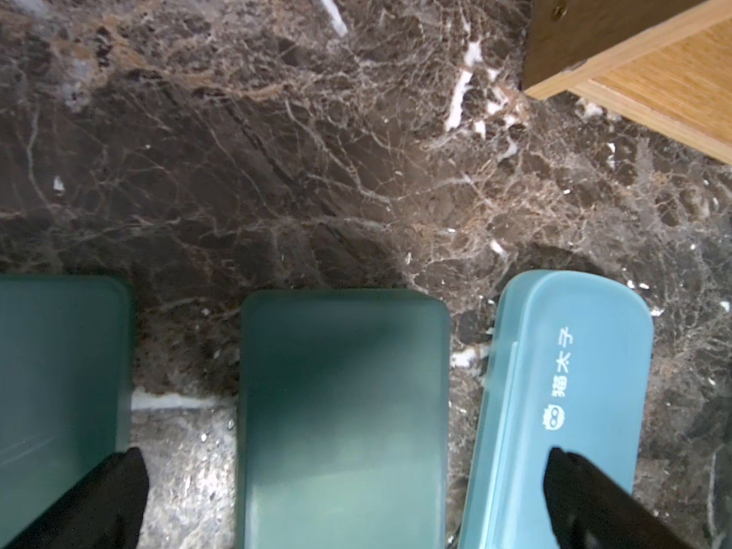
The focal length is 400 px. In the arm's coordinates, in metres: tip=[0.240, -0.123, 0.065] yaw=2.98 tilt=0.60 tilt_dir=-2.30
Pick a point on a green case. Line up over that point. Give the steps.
Green case: pixel (345, 356)
Where the gripper would land: (323, 427)
Error right in the image ≈ 0.007 m
Error up in the image ≈ 0.019 m
Image right, in the arm's axes = (cos(yaw), sin(yaw)) = (cos(2.98), sin(2.98)) = (-0.987, 0.161)
Image up, in the arm's axes = (-sin(yaw), cos(yaw)) = (-0.161, -0.987)
Move = error right × image right + error up × image up = 0.007 × (-0.987, 0.161) + 0.019 × (-0.161, -0.987) = (-0.010, -0.018) m
Goal = tip + move = (0.240, -0.123) + (-0.010, -0.018) = (0.230, -0.141) m
Distance to move = √((-0.010)² + (-0.018)²) = 0.021 m
Already lined up (within 0.02 m)? 0.021 ≥ 0.02, so no
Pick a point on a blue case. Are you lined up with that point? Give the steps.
Blue case: pixel (574, 328)
Where the gripper would land: (323, 427)
Error right in the image ≈ 0.106 m
Error up in the image ≈ 0.019 m
Image right, in the arm's axes = (cos(yaw), sin(yaw)) = (cos(2.98), sin(2.98)) = (-0.987, 0.161)
Image up, in the arm's axes = (-sin(yaw), cos(yaw)) = (-0.161, -0.987)
Move = error right × image right + error up × image up = 0.106 × (-0.987, 0.161) + 0.019 × (-0.161, -0.987) = (-0.108, -0.002) m
Goal = tip + move = (0.240, -0.123) + (-0.108, -0.002) = (0.132, -0.125) m
Distance to move = √((-0.108)² + (-0.002)²) = 0.108 m
Lined up (within 0.02 m)? 0.108 ≥ 0.02, so no
